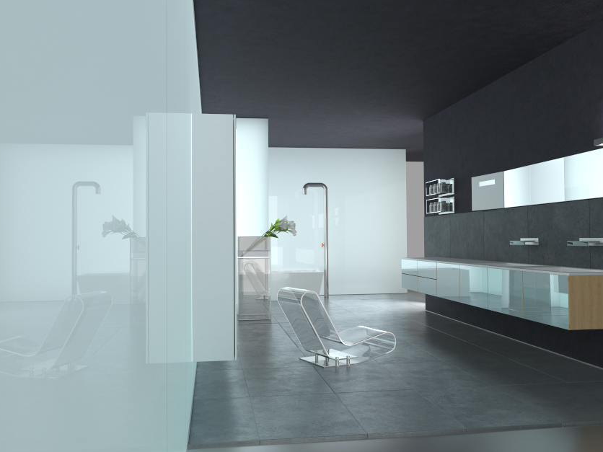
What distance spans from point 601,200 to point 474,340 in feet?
9.46

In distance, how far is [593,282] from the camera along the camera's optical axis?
628 cm

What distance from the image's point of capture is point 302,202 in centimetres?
1629

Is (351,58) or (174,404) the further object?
(351,58)

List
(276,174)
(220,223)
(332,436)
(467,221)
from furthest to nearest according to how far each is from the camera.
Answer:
(276,174)
(467,221)
(220,223)
(332,436)

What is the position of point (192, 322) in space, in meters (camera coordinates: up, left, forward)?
(-0.86, 0.97, 5.70)

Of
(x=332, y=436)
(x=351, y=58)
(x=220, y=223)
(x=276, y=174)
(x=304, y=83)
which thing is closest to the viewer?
(x=332, y=436)

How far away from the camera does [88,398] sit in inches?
36.3

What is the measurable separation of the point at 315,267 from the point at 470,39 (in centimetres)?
859

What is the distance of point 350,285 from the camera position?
1641cm

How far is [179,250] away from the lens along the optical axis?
360cm

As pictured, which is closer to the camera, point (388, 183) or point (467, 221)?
point (467, 221)

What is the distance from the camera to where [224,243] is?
5.75 m

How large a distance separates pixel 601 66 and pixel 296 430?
201 inches

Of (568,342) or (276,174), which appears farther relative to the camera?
(276,174)

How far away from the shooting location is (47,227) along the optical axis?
2.29 feet

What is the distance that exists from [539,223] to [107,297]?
789cm

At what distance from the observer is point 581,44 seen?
23.9 feet

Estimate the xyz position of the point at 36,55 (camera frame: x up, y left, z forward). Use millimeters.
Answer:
(173, 269, 652)

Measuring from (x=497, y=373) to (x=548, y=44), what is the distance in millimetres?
4010

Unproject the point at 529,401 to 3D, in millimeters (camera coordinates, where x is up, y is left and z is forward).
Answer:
(-1540, -2007, 5600)

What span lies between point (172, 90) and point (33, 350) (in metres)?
2.46

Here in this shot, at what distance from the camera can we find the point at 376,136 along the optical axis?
48.2 ft
